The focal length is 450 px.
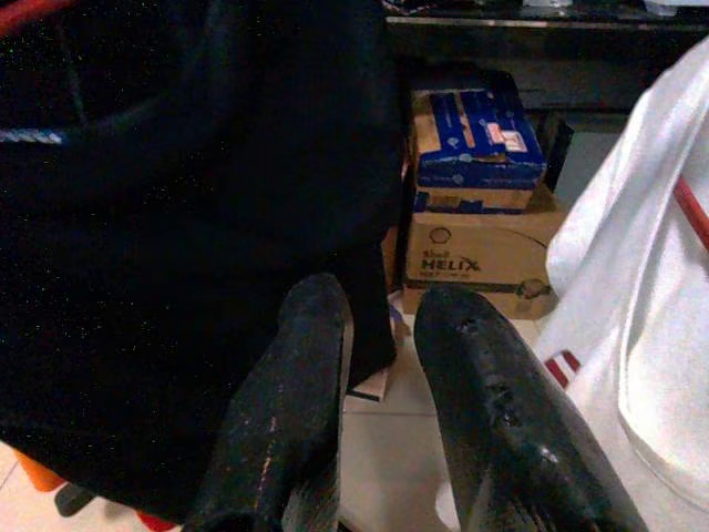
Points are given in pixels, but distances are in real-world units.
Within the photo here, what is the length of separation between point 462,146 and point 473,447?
857 mm

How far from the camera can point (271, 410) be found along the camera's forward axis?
0.197 feet

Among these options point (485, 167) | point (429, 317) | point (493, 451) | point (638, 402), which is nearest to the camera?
point (493, 451)

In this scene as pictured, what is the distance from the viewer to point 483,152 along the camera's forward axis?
0.856m

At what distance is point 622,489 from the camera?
0.178ft

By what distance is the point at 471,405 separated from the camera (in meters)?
0.066

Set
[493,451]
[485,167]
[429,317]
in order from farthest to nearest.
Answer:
[485,167] > [429,317] > [493,451]

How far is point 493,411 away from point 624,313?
0.717ft

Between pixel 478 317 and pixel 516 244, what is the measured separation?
91.0cm

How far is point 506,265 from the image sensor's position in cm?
95.5

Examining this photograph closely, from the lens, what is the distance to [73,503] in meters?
0.787

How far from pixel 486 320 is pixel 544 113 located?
3.726 feet

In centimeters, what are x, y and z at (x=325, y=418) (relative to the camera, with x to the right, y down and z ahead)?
(-0.4, 2.1, 6.2)

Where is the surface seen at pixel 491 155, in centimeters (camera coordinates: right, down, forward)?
(26.2, -20.5, 85.3)

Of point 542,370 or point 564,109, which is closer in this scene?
point 542,370

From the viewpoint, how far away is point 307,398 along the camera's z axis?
0.205ft

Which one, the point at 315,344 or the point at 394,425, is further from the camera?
the point at 394,425

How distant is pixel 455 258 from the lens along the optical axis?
0.959 meters

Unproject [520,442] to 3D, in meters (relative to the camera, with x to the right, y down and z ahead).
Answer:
(0.021, 0.023, 0.057)

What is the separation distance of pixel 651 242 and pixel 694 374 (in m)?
0.074

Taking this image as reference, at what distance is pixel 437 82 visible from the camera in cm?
96.7

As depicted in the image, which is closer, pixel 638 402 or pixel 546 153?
pixel 638 402

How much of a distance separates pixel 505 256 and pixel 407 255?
0.678 feet
